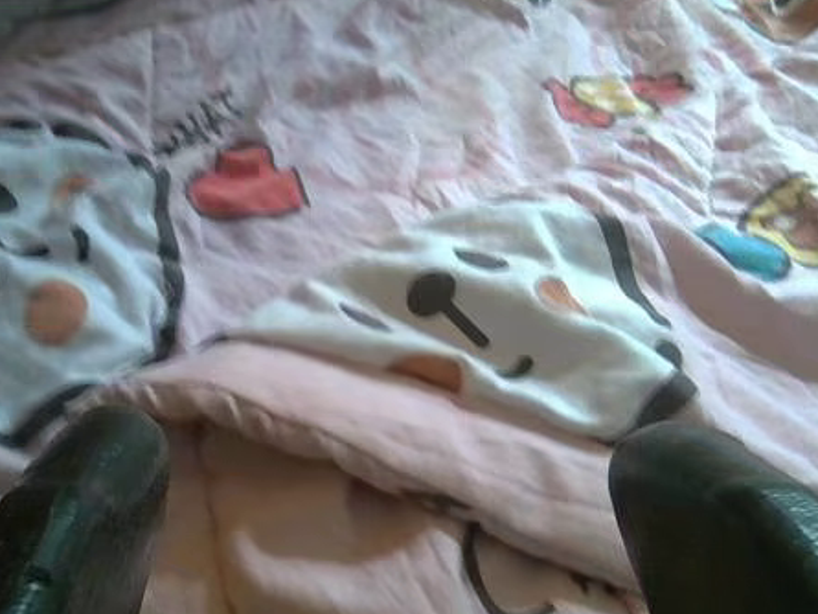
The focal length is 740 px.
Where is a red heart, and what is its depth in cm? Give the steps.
Position in the image: (245, 184)
Opposite edges: (187, 185), (299, 177)
Size in pixels = sqrt((299 - 187)^2 + (185 - 177)^2) = 112 px
True size: about 6.3 cm
Depth = focal length * true size / size in pixels = 740 * 6.3 / 112 = 41.6 cm
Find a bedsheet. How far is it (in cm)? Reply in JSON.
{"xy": [436, 230], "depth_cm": 32.1}
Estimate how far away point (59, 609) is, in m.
0.06
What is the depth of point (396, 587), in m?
0.23
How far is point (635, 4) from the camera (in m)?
0.62
